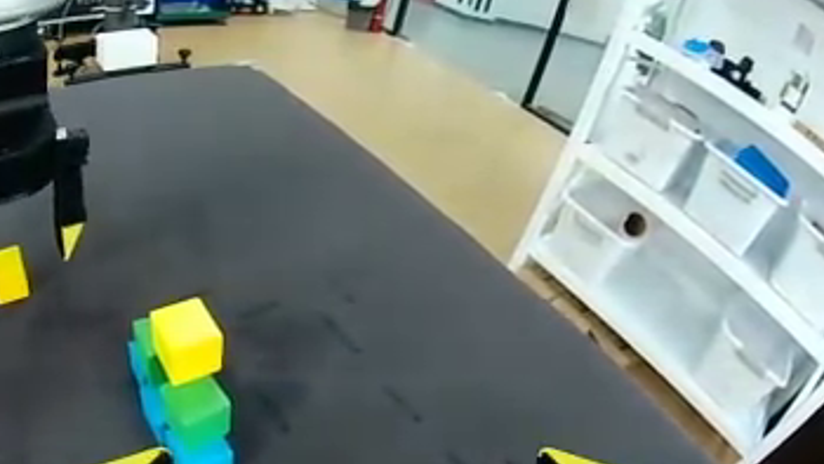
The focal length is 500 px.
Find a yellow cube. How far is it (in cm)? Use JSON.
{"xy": [187, 335], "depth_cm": 24.1}
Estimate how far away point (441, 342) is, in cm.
40.8
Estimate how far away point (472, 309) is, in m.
0.450
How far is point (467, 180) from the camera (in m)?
2.272
